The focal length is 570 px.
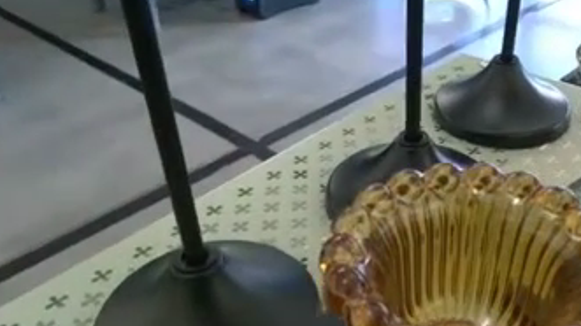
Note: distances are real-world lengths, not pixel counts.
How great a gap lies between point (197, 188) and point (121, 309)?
1.95 metres

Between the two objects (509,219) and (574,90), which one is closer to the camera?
(509,219)

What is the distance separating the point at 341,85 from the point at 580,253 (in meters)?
2.68

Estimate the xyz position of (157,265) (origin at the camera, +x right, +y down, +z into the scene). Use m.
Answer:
(-0.041, 0.033, 0.188)

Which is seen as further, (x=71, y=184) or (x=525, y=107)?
(x=71, y=184)

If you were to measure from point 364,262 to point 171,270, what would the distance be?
0.10 meters

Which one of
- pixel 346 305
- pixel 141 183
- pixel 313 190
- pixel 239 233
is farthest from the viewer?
pixel 141 183

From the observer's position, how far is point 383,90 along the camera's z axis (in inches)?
103.60

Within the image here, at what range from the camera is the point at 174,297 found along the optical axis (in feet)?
0.55

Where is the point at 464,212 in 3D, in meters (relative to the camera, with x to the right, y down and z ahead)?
(0.030, 0.008, 0.094)

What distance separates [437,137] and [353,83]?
249.7 centimetres

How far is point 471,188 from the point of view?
0.09m

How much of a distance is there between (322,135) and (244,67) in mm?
2764

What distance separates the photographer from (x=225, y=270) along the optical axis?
169 millimetres

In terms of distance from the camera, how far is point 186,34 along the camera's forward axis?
11.301 ft

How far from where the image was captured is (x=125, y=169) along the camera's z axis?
2277 mm

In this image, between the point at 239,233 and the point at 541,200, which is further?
the point at 239,233

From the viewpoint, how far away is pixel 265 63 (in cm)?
300.3

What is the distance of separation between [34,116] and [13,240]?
35.71 inches

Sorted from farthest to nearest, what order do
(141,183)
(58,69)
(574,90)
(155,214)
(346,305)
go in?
(58,69) → (141,183) → (155,214) → (574,90) → (346,305)

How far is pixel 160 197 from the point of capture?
2.09 meters

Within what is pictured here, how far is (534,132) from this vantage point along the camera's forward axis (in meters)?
0.25

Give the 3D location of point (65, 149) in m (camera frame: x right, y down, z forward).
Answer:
(-0.860, -0.043, 2.438)
